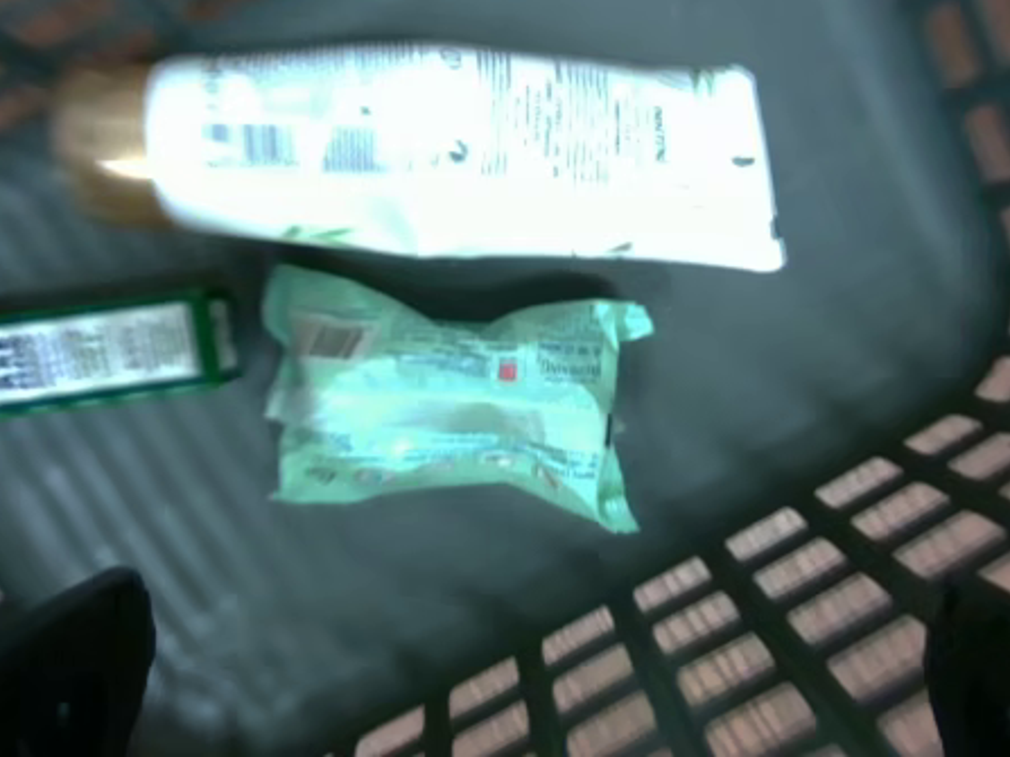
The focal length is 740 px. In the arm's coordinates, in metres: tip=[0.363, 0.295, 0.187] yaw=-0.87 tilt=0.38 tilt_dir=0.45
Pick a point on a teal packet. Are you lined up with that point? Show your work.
Teal packet: at (419, 403)
Going straight down, the gripper lands at: (485, 423)
Offset right in the image ≈ -0.020 m
Offset up in the image ≈ 0.007 m
Image right, in the arm's axes = (cos(yaw), sin(yaw)) = (cos(-0.87), sin(-0.87)) = (0.645, -0.764)
Image up, in the arm's axes = (-sin(yaw), cos(yaw)) = (0.764, 0.645)
Move = offset right × image right + offset up × image up = -0.020 × (0.645, -0.764) + 0.007 × (0.764, 0.645) = (-0.008, 0.020) m
Goal = tip + move = (0.363, 0.295) + (-0.008, 0.020) = (0.355, 0.315) m
Distance to move = √((-0.008)² + 0.020²) = 0.022 m
Lined up (within 0.02 m)? 0.022 ≥ 0.02, so no
